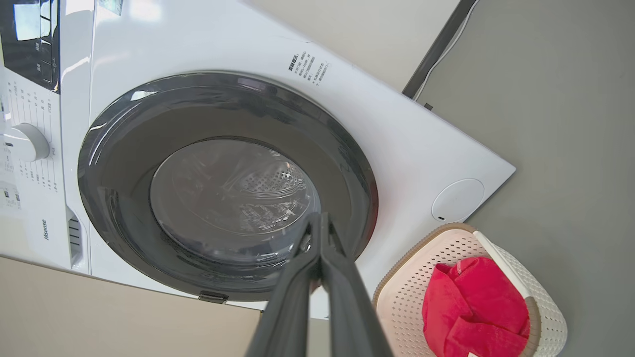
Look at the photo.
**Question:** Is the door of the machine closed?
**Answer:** Yes, it is closed.

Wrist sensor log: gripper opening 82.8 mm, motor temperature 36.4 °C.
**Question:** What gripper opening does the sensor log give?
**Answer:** The gripper opening is 82.8 mm.

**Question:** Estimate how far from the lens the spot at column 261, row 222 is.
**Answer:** around 481 mm

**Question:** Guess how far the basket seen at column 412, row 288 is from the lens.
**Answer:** around 434 mm

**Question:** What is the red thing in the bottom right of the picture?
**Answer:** It is a piece of folded red cloth.

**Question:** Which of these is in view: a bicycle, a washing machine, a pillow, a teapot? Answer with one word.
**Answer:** Washing machine

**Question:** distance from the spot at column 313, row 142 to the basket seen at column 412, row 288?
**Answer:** around 325 mm

